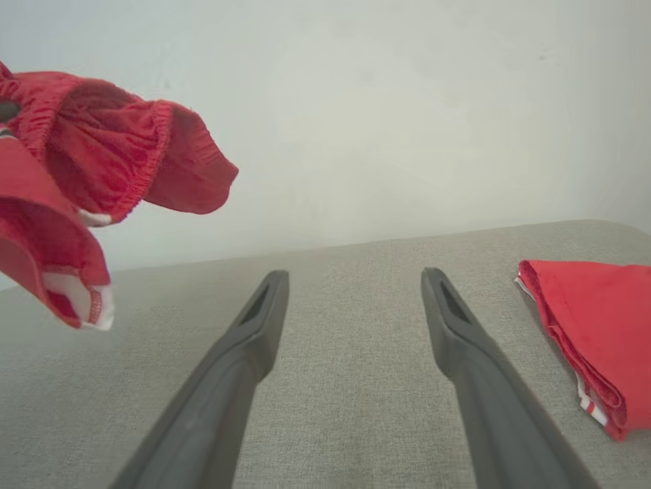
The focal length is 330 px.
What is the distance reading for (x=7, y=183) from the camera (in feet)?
0.550

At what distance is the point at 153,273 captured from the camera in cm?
51.7

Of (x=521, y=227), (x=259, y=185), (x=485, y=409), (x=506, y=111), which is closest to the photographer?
(x=485, y=409)

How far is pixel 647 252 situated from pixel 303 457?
42.8cm

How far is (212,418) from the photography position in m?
0.064

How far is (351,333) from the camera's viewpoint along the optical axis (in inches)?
11.80

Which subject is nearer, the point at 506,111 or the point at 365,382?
the point at 365,382

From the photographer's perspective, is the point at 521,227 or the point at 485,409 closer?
the point at 485,409

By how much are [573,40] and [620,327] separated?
444mm

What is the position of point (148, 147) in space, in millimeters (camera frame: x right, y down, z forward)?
(-112, -61, 230)

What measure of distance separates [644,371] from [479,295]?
145 mm

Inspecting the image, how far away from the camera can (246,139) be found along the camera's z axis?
0.585 metres

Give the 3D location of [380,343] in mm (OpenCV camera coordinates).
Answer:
(47, 86, 282)

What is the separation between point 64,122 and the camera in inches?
8.50

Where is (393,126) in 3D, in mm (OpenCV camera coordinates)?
(110, -189, 540)

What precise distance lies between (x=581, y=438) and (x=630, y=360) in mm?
62

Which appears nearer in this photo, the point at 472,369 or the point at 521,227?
the point at 472,369

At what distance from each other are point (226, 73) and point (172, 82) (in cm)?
8.9

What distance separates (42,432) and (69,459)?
0.048 metres

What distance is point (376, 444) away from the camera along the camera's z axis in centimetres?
20.9

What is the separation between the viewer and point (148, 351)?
0.338 metres

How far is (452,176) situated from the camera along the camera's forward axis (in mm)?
558

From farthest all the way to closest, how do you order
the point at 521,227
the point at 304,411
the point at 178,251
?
the point at 178,251
the point at 521,227
the point at 304,411
